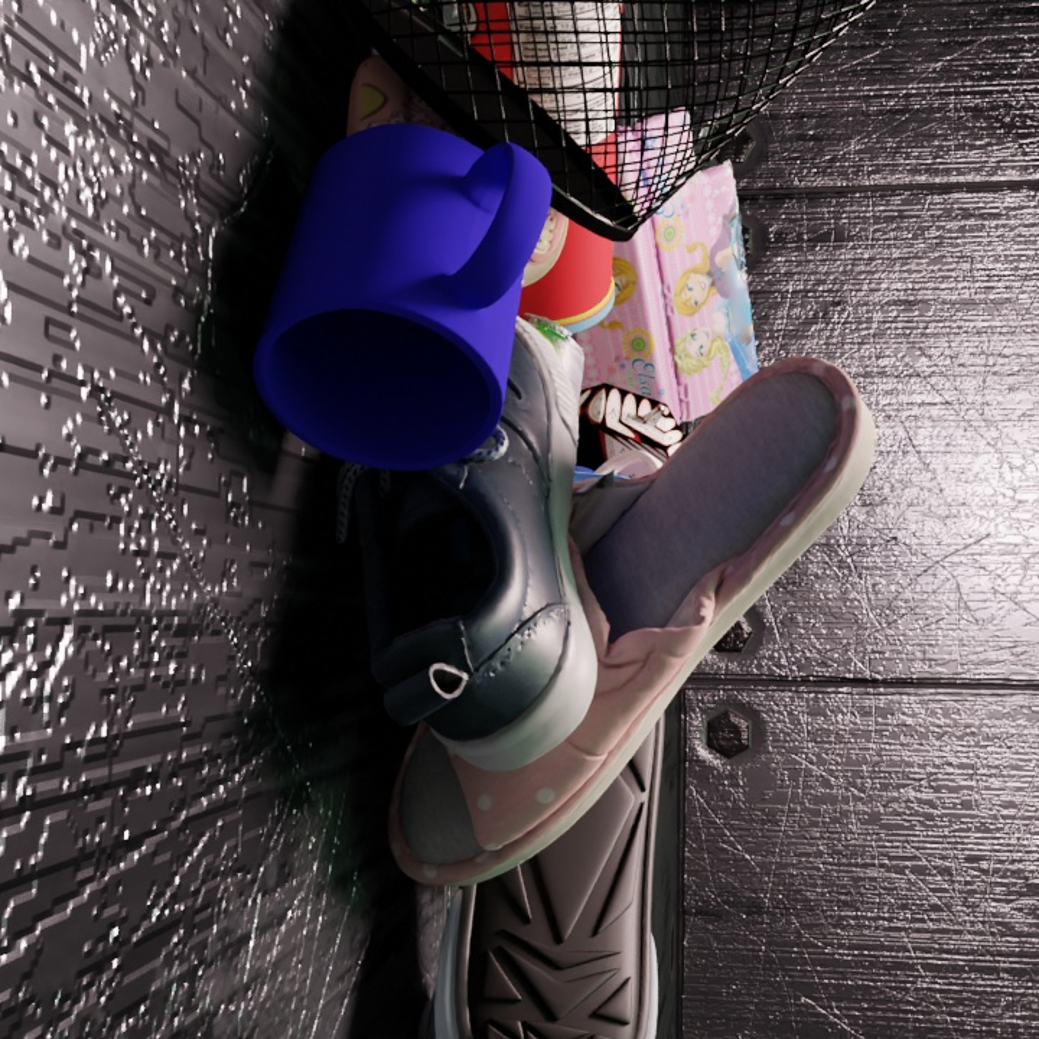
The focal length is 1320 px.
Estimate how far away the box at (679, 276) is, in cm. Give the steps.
Opposite edges: (701, 169), (699, 415)
Actual span parallel to the image plane ~ 17.0 cm
Span in pixels = sqrt((701 - 699)**2 + (415 - 169)**2) = 246 px
Distance = focal length * actual span / span in pixels = 1320 * 17.0 / 246 = 91.2 cm
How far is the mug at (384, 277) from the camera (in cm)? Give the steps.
Opposite edges: (438, 128), (360, 463)
Actual span parallel to the image plane ~ 11.3 cm
Span in pixels = sqrt((438 - 360)**2 + (463 - 128)**2) = 344 px
Distance = focal length * actual span / span in pixels = 1320 * 11.3 / 344 = 43.4 cm
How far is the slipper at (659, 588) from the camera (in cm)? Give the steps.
Opposite edges: (830, 364), (403, 871)
Actual span parallel to the image plane ~ 27.1 cm
Span in pixels = sqrt((830 - 403)**2 + (871 - 364)**2) = 663 px
Distance = focal length * actual span / span in pixels = 1320 * 27.1 / 663 = 54.0 cm
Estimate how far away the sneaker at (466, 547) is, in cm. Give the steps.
Opposite edges: (520, 318), (540, 758)
Actual span parallel to the image plane ~ 17.2 cm
Span in pixels = sqrt((540 - 520)**2 + (758 - 318)**2) = 440 px
Distance = focal length * actual span / span in pixels = 1320 * 17.2 / 440 = 51.6 cm
